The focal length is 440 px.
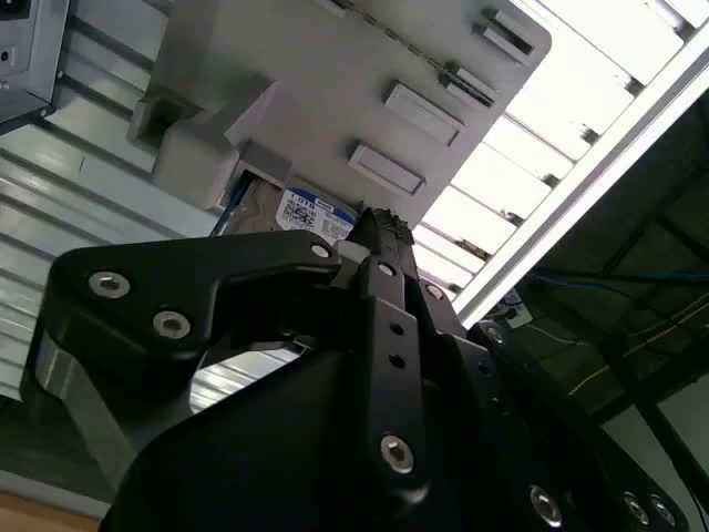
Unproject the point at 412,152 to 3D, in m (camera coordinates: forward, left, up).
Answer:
(0.316, -0.043, 0.080)

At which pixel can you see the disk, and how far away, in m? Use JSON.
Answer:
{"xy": [316, 212], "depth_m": 0.301}

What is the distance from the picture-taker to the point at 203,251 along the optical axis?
0.300 ft

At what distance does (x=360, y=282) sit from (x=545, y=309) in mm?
1435

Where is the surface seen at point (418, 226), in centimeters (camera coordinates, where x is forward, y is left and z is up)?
(35.8, -5.3, 3.0)

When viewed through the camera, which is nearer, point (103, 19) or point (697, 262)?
point (103, 19)

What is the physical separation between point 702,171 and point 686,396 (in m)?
0.759

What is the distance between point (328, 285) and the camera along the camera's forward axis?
0.111 m

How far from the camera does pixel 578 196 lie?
342mm

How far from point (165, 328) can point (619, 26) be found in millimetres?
331

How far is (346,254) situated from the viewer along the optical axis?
0.416ft

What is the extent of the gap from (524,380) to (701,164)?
4.560 feet

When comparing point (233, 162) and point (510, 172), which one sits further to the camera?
point (510, 172)

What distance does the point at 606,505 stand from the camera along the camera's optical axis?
0.261ft

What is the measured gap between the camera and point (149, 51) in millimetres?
290

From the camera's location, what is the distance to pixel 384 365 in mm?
81

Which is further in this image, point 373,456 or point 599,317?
point 599,317

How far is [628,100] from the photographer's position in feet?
0.990
